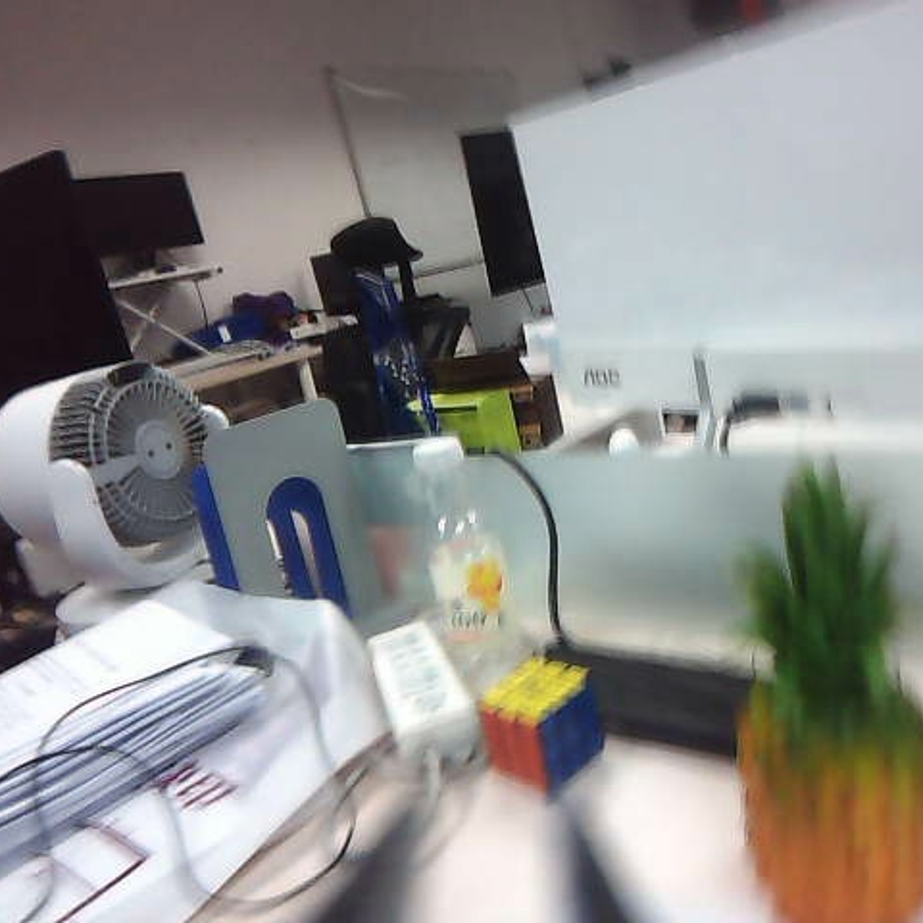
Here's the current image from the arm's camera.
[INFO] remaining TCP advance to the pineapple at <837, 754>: 20.7 centimeters
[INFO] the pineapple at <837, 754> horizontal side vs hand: right
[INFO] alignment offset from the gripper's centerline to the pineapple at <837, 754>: 12.3 centimeters to the right, 23.7 centimeters down
